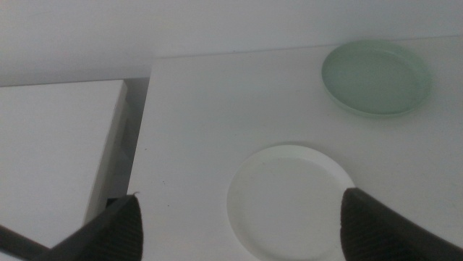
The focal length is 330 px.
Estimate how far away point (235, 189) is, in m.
0.499
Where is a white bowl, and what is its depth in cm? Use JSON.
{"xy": [291, 201], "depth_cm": 47.9}
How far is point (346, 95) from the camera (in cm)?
58.5
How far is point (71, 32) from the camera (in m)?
0.653
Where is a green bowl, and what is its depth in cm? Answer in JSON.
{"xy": [376, 77], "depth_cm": 60.5}
